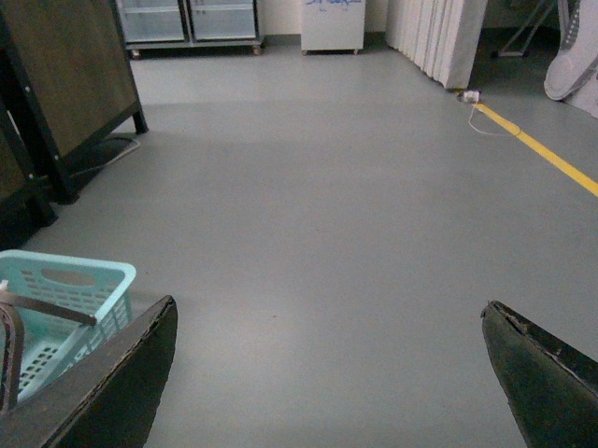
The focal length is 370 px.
<question>Say how much deeper the spot at [160, 321] sits than the spot at [93, 410].</question>
<answer>Estimated 2.2 centimetres.</answer>
<question>How far off is the spot at [531, 394] from whoever took this picture?</question>
<answer>Approximately 8.1 centimetres.</answer>
<question>How far is the spot at [560, 427] from me, looking through this camera?</question>
<answer>I'd say 7.4 centimetres.</answer>
<question>Tell me the distance between the spot at [139, 355] and the spot at [554, 399].</question>
<answer>Around 8.6 centimetres.</answer>
